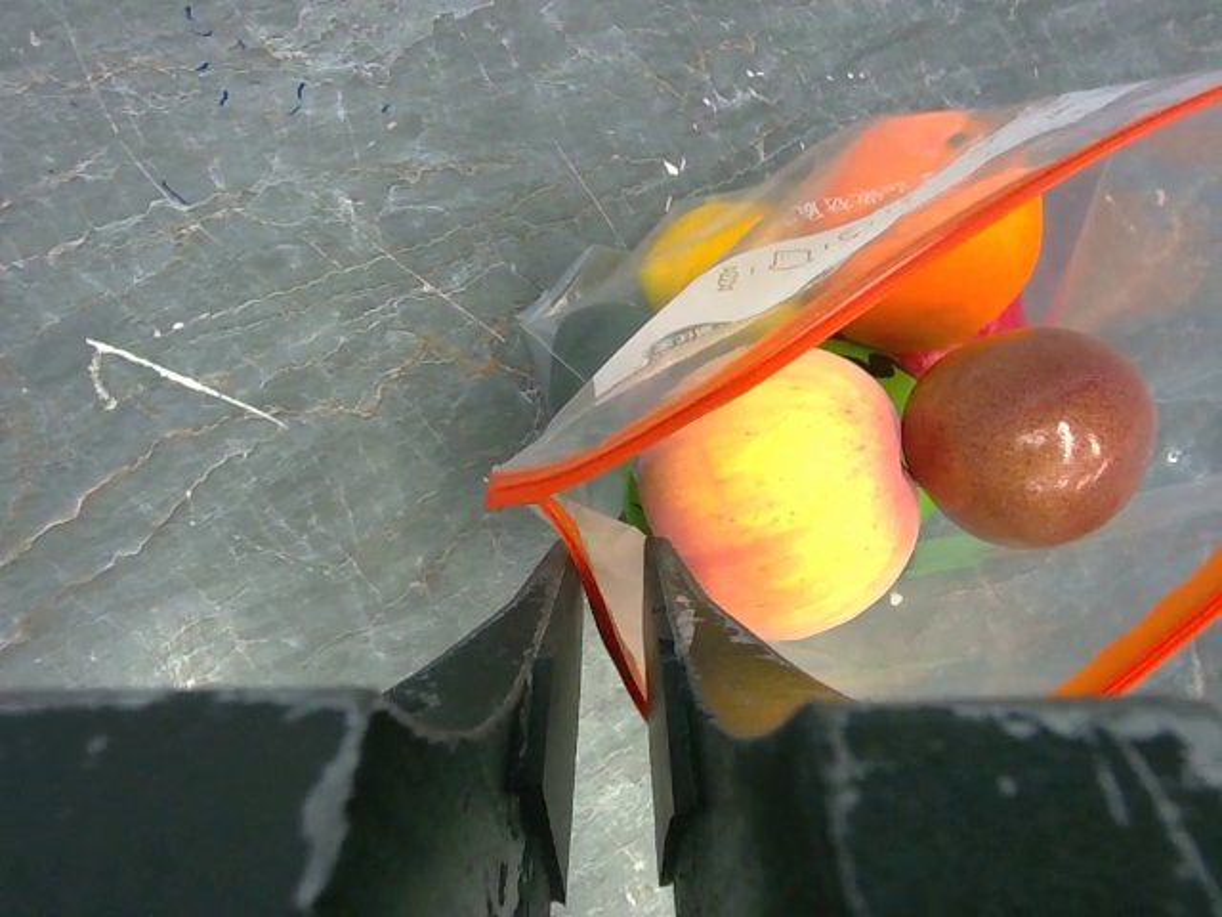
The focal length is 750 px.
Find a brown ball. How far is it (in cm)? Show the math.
Location: (1033, 425)
Edges: (946, 512), (1118, 355)
Size in the image = sqrt((1118 - 946)^2 + (512 - 355)^2) = 233 px
Physical size: about 5.4 cm
Distance = focal length * physical size / size in the image = 750 * 5.4 / 233 = 17.4 cm
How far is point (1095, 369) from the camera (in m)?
0.174
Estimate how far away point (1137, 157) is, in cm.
45.1
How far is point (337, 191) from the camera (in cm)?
28.7
